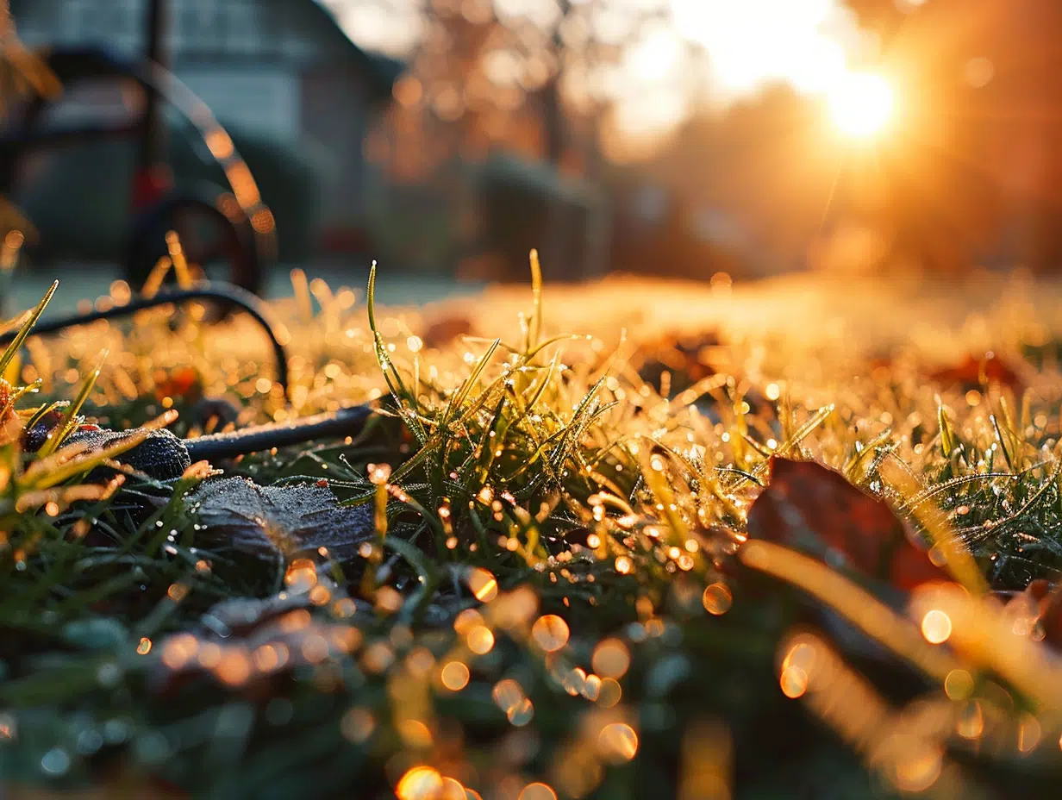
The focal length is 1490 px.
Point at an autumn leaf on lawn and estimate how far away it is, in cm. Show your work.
Location: (839, 525)
Edge pixels: (767, 489), (947, 578)
Size in the image = sqrt((947 - 767)^2 + (578 - 489)^2) = 201 px
True size: about 7.0 cm
Depth = focal length * true size / size in the image = 1490 * 7.0 / 201 = 51.9 cm
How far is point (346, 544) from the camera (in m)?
0.586
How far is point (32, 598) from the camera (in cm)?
52.0
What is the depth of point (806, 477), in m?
0.529
